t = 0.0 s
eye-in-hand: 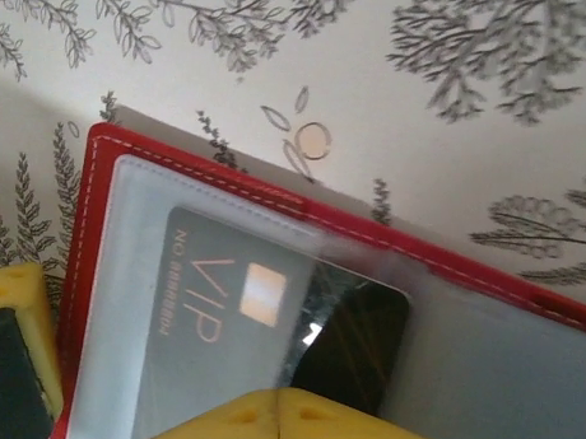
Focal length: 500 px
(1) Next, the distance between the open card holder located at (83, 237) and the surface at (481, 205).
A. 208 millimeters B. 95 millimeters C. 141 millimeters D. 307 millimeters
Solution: B.
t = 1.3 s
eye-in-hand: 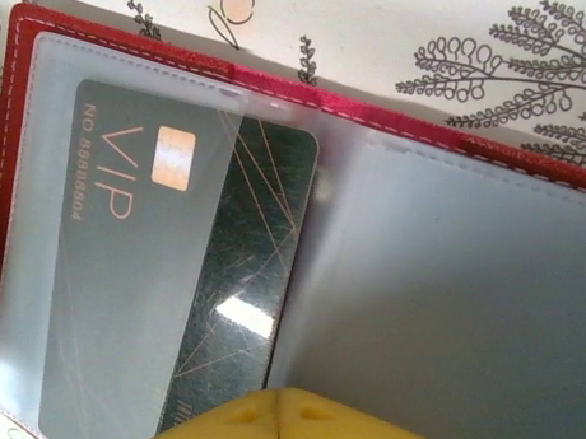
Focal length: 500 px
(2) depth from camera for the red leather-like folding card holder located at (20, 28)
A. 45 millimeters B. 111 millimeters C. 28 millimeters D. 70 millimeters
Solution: B.
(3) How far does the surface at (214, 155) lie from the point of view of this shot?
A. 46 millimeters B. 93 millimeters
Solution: B.
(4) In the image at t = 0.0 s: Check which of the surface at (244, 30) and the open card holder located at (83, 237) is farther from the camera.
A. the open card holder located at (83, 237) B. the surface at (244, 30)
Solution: A.
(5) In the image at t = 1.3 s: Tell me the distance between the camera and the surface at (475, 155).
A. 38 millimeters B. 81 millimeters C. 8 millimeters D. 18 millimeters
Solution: B.
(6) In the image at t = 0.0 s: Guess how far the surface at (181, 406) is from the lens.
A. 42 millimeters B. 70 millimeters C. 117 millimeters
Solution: C.
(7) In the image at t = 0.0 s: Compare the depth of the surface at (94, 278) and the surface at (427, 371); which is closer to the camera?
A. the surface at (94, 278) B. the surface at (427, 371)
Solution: B.
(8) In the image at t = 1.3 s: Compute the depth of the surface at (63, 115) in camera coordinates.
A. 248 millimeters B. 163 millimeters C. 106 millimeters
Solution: C.
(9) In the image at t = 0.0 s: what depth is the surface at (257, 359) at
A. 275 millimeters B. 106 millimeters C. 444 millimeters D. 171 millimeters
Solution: B.
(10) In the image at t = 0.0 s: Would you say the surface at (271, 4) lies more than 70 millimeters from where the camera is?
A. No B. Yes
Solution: B.
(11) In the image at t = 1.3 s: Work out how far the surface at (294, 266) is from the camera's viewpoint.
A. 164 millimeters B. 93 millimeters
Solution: B.
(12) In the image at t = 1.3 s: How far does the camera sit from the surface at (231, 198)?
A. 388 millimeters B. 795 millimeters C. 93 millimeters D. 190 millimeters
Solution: C.
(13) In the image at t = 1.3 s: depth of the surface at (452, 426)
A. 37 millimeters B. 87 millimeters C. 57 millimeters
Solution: B.
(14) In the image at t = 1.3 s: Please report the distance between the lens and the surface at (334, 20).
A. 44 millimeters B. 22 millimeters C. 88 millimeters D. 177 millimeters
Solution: C.
